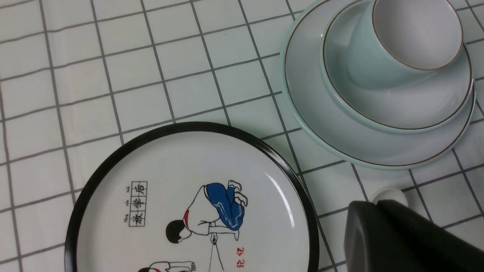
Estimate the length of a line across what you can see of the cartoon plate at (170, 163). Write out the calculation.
Real span ≈ 17.6 cm
Edges: (79, 196), (307, 196)
Apparent span = 307 − 79 = 228 px
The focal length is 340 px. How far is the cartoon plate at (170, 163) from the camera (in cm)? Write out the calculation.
Depth = focal length × real span ÷ apparent span = 340 × 17.6 ÷ 228 = 26.2 cm
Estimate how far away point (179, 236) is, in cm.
27.3
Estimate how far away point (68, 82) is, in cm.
31.1
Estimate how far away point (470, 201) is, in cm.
30.3
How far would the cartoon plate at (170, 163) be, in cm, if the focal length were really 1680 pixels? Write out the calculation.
Depth = focal length × real span ÷ apparent span = 1680 × 17.6 ÷ 228 = 129.7 cm
